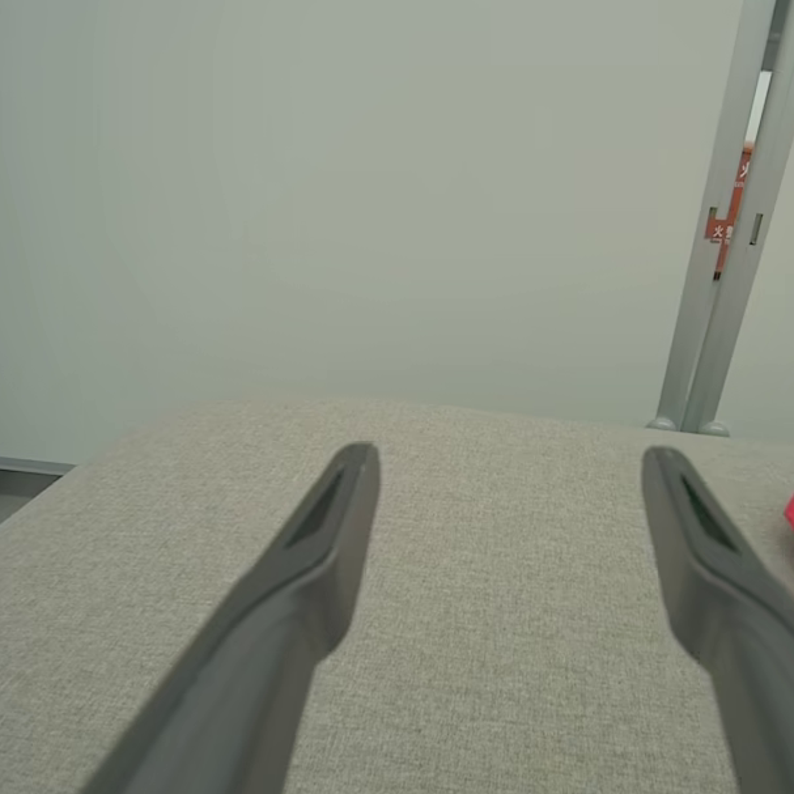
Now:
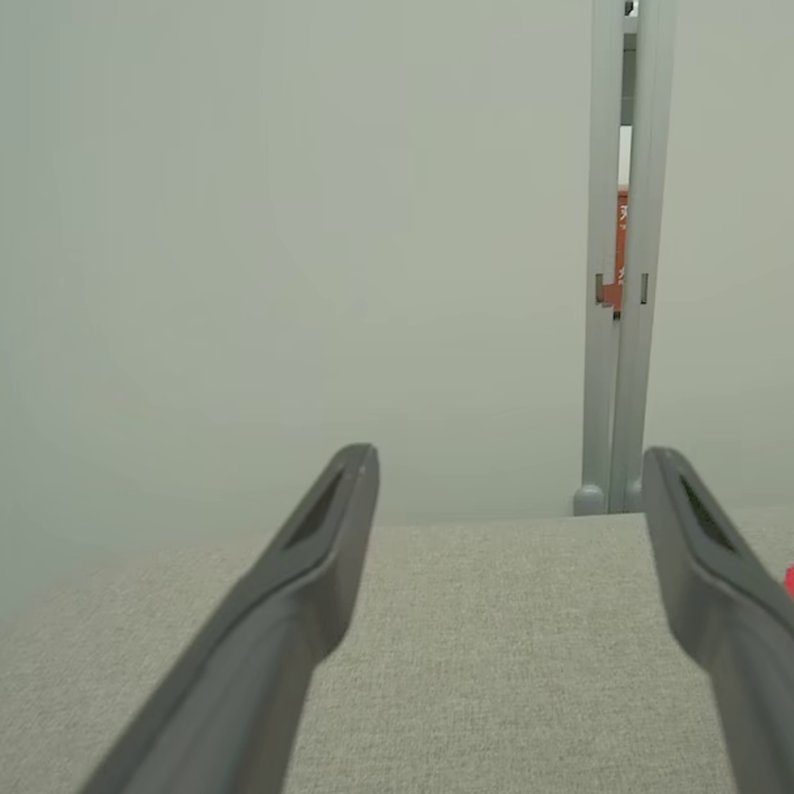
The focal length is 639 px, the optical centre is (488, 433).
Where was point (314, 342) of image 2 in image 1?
[427, 235]
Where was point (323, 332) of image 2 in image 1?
[437, 227]
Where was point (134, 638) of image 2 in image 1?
[260, 454]
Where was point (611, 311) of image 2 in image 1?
[718, 247]
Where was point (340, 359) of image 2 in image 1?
[448, 255]
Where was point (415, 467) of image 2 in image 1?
[500, 373]
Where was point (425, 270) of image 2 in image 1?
[545, 178]
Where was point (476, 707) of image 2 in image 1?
[564, 549]
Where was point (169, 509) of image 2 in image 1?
[268, 376]
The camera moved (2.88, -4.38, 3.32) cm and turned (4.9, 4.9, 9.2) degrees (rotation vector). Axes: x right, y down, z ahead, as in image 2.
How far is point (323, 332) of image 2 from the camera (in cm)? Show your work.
Match in image 1: (437, 227)
Lens distortion: small
Corrected for the turn = (437, 227) rotated by (-4.9, -4.9, -9.2) degrees = (356, 298)
Parallax in y = 298 − 332 = -34 px
Pixels from centre = 298 − 433 = -135 px
Depth = (focal length × move down − pixels from centre × move ahead) / parallax = (639 × (-4.38) − (-135) × 3.32) / (-34) = (-2798.82 − (-448.2)) / (-34) = -2350.62 / (-34) = 69.1 cm
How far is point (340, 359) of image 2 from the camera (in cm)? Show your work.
Match in image 1: (448, 255)
Lens distortion: small
Corrected for the turn = (448, 255) rotated by (-4.9, -4.9, -9.2) degrees = (371, 324)
Parallax in y = 324 − 359 = -35 px
Pixels from centre = 324 − 433 = -109 px
Depth = (focal length × move down − pixels from centre × move ahead) / parallax = (639 × (-4.38) − (-109) × 3.32) / (-35) = (-2798.82 − (-361.88)) / (-35) = -2436.94 / (-35) = 69.6 cm
